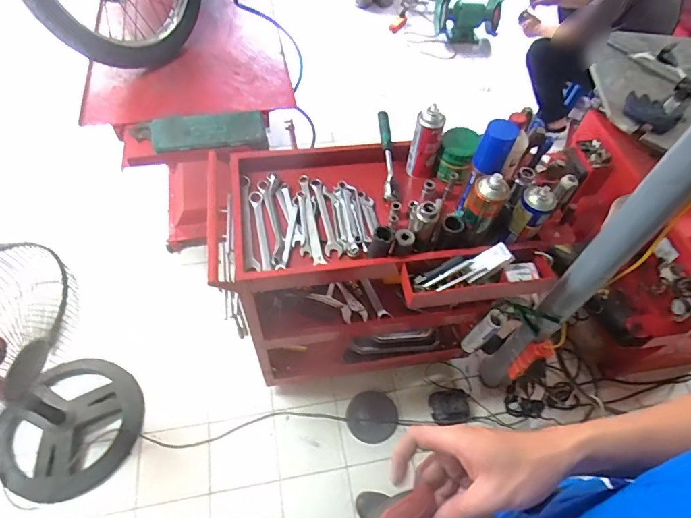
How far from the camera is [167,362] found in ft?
4.69

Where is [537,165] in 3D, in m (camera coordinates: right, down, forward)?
(0.422, -0.206, 0.982)

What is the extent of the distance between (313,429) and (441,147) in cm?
89.4

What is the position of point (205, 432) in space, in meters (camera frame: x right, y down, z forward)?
(-0.416, 0.516, 1.334)

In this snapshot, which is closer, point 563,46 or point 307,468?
point 307,468

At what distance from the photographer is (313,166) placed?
1.06 metres

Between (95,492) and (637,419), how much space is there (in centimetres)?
134.5

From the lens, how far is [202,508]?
122.6 cm

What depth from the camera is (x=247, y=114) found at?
114.0 centimetres

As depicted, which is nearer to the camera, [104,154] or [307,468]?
[307,468]

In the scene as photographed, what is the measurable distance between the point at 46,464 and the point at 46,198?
0.93 meters

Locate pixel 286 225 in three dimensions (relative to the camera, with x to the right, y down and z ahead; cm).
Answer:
(-12.9, -7.3, 98.0)

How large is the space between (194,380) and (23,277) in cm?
63.2

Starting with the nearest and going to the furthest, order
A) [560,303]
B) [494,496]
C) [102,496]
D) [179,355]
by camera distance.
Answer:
1. [494,496]
2. [560,303]
3. [102,496]
4. [179,355]

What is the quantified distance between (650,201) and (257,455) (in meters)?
1.16

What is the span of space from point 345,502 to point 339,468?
0.289ft

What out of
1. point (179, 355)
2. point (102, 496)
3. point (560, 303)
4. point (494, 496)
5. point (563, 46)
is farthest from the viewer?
point (563, 46)

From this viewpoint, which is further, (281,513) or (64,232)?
(64,232)

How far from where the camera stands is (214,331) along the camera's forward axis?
58.90 inches

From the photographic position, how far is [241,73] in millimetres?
1294

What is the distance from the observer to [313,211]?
1.00 m

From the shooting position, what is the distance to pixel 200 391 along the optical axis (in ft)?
4.58

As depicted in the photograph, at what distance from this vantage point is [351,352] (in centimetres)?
138.6
